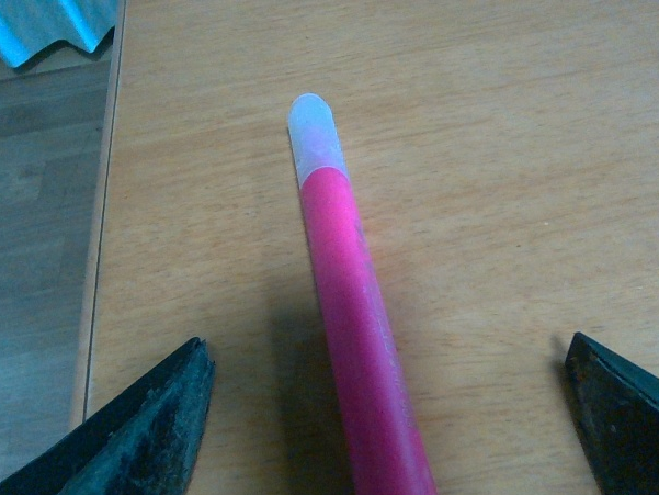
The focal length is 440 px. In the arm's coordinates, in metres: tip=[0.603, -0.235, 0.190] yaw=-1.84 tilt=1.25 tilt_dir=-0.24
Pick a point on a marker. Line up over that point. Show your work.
Marker: pixel (393, 482)
Where the gripper would land: (384, 349)
Offset right in the picture ~ 0.000 m
Offset up in the picture ~ -0.030 m
Picture right, in the arm's axes = (cos(yaw), sin(yaw)) = (cos(-1.84), sin(-1.84)) = (-0.266, -0.964)
Picture up, in the arm's axes = (-sin(yaw), cos(yaw)) = (0.964, -0.266)
Move = offset right * picture right + offset up * picture up = 0.000 * (-0.266, -0.964) + (-0.030) * (0.964, -0.266) = (-0.029, 0.008) m
Target = tip + move = (0.603, -0.235) + (-0.029, 0.008) = (0.574, -0.227) m
Distance to move = sqrt((-0.029)**2 + 0.008**2) = 0.030 m
Already lined up (within 0.02 m)? 0.030 >= 0.02, so no
